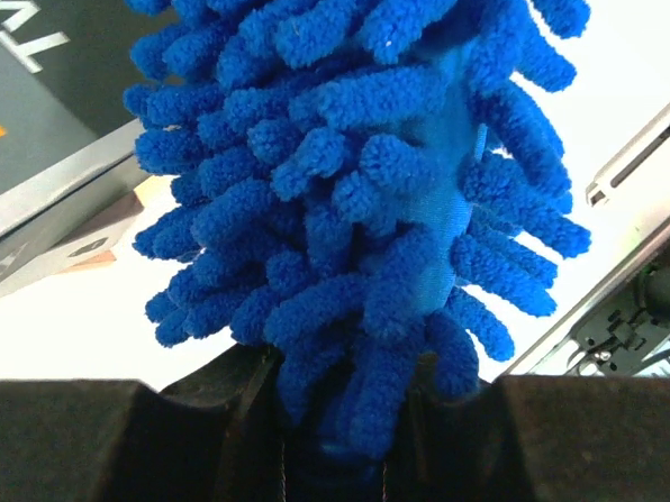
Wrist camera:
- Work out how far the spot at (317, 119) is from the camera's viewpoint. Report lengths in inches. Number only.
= 3.1
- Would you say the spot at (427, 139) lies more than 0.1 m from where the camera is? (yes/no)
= no
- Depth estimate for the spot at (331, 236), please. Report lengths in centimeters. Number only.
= 8.0
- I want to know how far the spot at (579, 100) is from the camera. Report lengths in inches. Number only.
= 17.1
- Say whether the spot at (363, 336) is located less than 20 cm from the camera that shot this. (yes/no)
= yes
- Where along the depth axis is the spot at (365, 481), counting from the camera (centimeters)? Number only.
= 8.9
